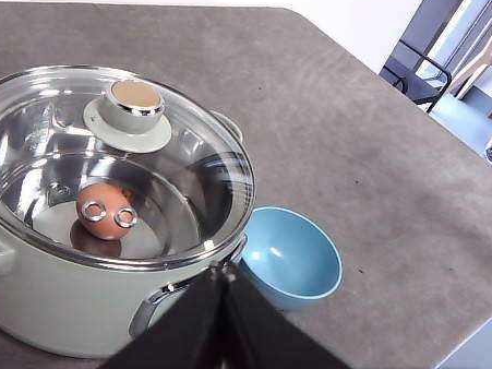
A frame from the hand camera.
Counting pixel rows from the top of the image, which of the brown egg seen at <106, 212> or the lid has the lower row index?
The lid.
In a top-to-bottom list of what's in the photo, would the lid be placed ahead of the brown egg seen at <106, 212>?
Yes.
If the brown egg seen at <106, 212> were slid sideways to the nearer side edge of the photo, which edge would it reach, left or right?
Left.
